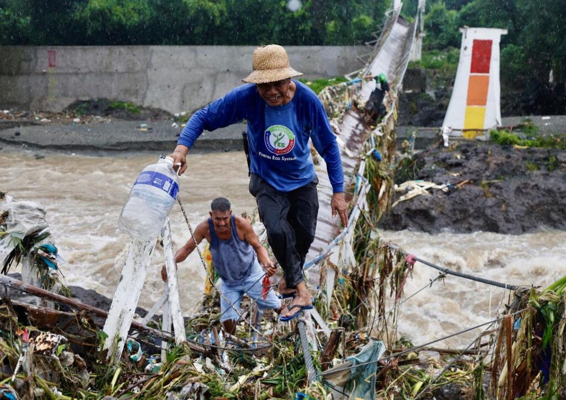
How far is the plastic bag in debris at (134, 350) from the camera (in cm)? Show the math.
Edge pixels: (130, 337), (138, 362)
True size ≈ 13.0 cm
Size in the image = √((138 - 130)² + (362 - 337)²) = 26 px
Focal length ≈ 600 px
Depth = focal length · true size / size in the image = 600 · 13.0 / 26 = 300.0 cm
